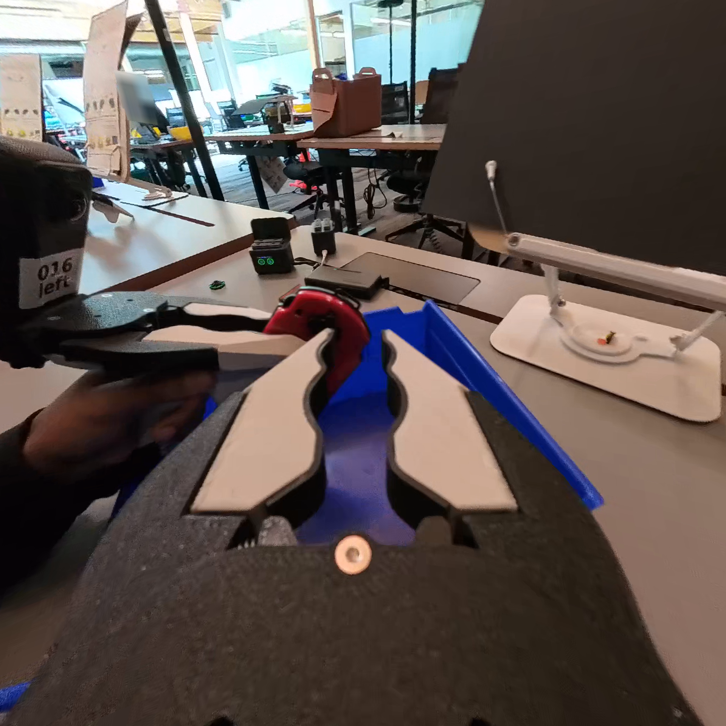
The z-distance from the camera to the point at (x=472, y=624) is 45 mm.
The point at (x=149, y=598) is at a depth of 49 mm.
Out of the point at (x=619, y=114) and the point at (x=19, y=165), closest to the camera is the point at (x=19, y=165).
The distance separating the point at (x=443, y=606) and the point at (x=472, y=624) is roughly 4 mm.
The distance from the camera to the point at (x=34, y=64) is 1510 mm.
In this image, the depth of the point at (x=594, y=112) is roughly 260 mm.
The distance of the point at (x=34, y=64) from the point at (x=594, y=112) is about 2549 mm.
